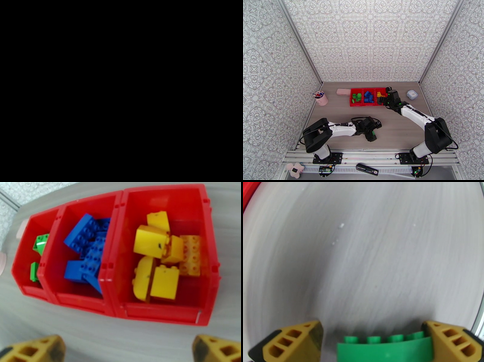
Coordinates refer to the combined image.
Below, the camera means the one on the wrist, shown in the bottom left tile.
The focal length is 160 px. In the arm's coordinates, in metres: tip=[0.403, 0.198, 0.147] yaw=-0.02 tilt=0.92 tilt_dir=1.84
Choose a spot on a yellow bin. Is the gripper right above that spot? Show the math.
Yellow bin: at (208, 265)
Going straight down, the gripper lands at: (165, 335)
Gap right in the image: about 0.061 m
Gap up in the image: about 0.069 m
Image right, in the arm's axes = (cos(yaw), sin(yaw)) = (cos(-0.02), sin(-0.02)) = (1.000, -0.020)
Image up, in the arm's axes = (-sin(yaw), cos(yaw)) = (0.020, 1.000)
Move = gap right * image right + gap up * image up = 0.061 * (1.000, -0.020) + 0.069 * (0.020, 1.000) = (0.062, 0.068) m
Goal = tip + move = (0.403, 0.198) + (0.062, 0.068) = (0.465, 0.266) m
Distance to move = sqrt(0.062^2 + 0.068^2) = 0.092 m
Lined up (within 0.02 m)? 0.092 >= 0.02, so no
